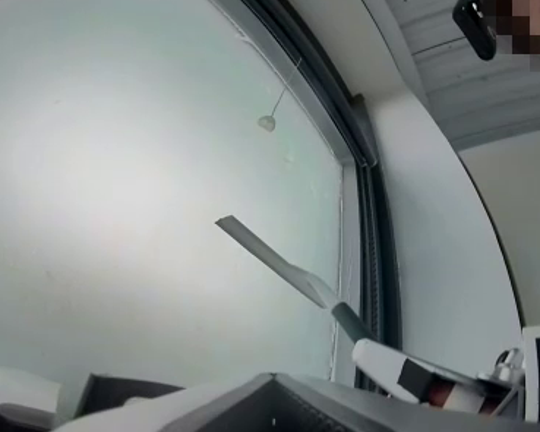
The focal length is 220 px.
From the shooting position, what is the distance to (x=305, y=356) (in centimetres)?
28.5

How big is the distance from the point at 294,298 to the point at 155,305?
20.8cm

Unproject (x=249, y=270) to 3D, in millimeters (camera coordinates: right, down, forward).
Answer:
(-25, 65, 261)

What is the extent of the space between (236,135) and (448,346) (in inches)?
20.59

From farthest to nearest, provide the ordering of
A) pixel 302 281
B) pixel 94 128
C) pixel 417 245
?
pixel 417 245
pixel 302 281
pixel 94 128

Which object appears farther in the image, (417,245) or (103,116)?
(417,245)

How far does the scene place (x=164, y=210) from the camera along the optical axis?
0.202m

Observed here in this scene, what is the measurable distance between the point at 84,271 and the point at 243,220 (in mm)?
186

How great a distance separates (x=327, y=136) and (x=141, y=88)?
531 millimetres

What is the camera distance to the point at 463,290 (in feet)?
1.119

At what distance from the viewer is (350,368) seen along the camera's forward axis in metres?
0.315

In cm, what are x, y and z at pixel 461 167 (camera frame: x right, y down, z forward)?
(53.1, -16.6, 51.8)

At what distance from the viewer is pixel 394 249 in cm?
48.7

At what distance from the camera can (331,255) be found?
1.509 feet

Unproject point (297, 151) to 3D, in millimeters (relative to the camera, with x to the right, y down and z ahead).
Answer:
(59, -141, 487)

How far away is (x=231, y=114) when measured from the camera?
0.342m

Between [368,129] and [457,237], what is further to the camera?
[368,129]

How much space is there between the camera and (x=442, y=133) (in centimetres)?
64.4

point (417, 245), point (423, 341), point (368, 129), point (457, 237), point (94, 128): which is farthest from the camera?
point (368, 129)

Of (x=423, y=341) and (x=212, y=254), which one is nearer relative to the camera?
(x=212, y=254)

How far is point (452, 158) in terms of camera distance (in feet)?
1.826

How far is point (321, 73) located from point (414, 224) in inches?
17.47

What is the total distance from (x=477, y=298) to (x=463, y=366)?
0.455 feet
